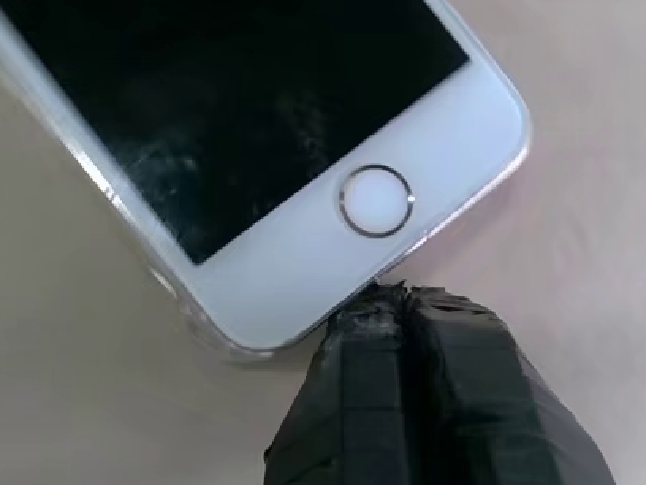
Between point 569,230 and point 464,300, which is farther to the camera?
point 569,230

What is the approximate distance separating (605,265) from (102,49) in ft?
0.287

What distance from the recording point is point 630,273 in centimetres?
10.7

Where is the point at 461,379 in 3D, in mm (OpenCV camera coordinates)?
(15, 15, 66)

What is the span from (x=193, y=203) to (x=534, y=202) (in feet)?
0.188

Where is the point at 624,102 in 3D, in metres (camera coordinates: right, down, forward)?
(0.054, -0.025, 0.111)

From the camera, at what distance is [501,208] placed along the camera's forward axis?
0.345 ft

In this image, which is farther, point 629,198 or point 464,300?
point 629,198

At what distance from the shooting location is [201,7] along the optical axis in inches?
3.65

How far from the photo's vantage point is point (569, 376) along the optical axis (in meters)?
0.103

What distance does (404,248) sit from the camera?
0.306 feet

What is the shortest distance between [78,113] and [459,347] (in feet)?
0.196

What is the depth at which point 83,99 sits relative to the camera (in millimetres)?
87

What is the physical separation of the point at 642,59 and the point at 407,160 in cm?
5.4

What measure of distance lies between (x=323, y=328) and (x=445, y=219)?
0.025 metres

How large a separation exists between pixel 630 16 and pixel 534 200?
41 millimetres

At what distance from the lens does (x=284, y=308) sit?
0.089 meters

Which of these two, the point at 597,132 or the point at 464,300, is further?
the point at 597,132

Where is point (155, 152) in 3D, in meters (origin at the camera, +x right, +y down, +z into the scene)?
(-0.023, -0.012, 0.088)

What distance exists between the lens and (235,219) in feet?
0.291

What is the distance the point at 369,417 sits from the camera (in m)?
0.063
